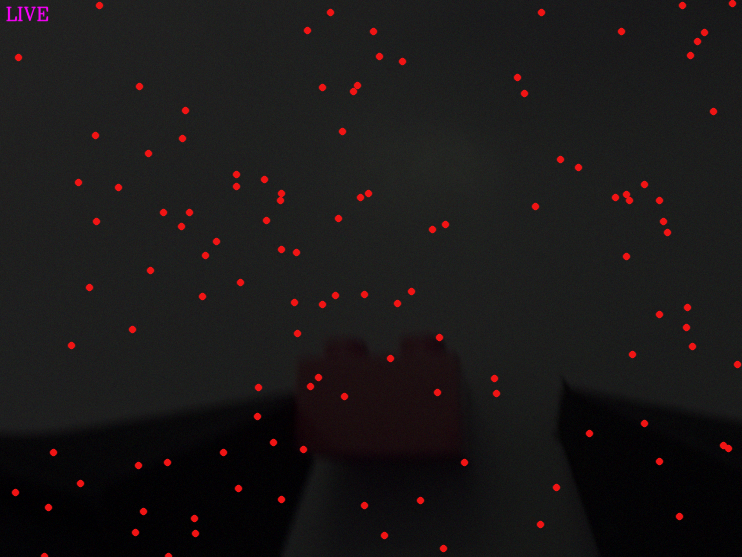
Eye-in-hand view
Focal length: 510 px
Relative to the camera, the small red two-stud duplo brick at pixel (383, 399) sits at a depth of 4 inches.
